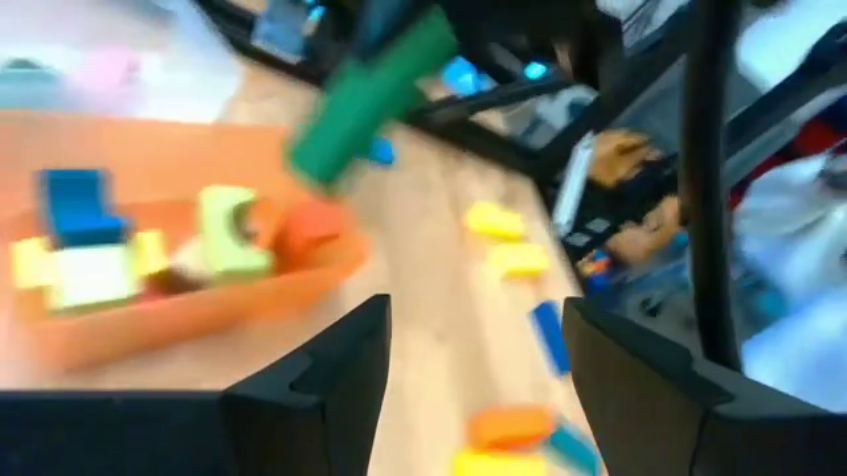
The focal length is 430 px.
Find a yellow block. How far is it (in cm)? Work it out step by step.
Location: (495, 222)
Edge pixels: (466, 213), (524, 227)
Size in the image = √((524 − 466)² + (227 − 213)²) = 60 px
Real size ≈ 7.5 cm
Depth = focal length × real size / size in the image = 430 × 7.5 / 60 = 53.8 cm
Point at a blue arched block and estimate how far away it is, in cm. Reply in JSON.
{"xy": [84, 224], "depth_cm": 22.4}
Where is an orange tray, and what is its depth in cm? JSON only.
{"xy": [166, 159], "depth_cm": 27.9}
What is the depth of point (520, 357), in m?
0.417
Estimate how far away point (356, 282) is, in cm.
36.3
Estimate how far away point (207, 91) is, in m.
0.347
